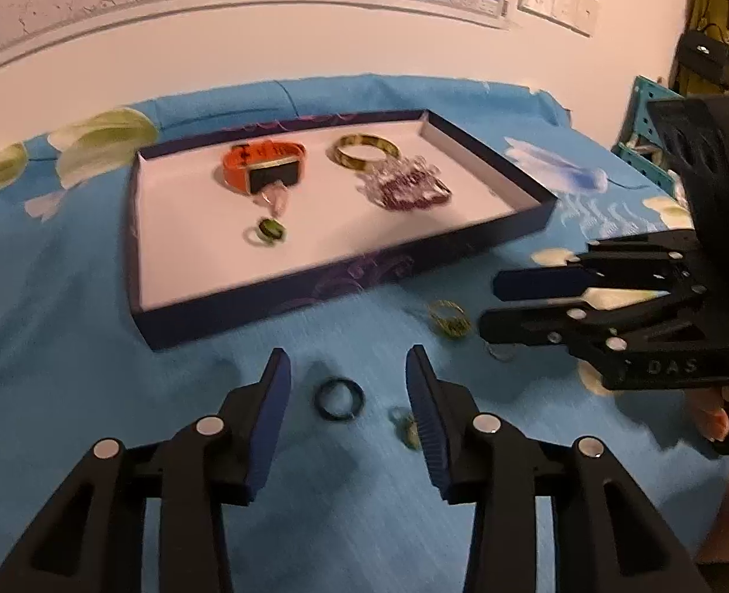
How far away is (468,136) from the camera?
0.314 m

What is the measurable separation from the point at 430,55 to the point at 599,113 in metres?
0.569

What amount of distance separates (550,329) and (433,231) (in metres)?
0.130

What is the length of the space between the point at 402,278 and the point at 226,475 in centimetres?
16.2

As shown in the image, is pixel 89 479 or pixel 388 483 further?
pixel 388 483

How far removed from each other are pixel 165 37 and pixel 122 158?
5.32 inches

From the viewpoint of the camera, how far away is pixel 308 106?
353 mm

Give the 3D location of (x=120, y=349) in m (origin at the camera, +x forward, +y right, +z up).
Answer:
(0.153, -0.124, -0.030)

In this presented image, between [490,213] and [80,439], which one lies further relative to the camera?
[490,213]

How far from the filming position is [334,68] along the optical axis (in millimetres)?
361

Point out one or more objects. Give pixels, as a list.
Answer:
- dark blue ring [338,398]

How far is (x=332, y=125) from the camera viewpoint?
1.023ft

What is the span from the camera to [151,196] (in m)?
0.238

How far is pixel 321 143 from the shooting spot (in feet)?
1.024

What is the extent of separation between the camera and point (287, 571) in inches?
4.08

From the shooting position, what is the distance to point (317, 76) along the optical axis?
0.359 meters

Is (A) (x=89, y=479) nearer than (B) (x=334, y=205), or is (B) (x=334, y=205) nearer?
(A) (x=89, y=479)

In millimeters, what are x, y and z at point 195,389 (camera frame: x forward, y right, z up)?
(149, -77, -44)
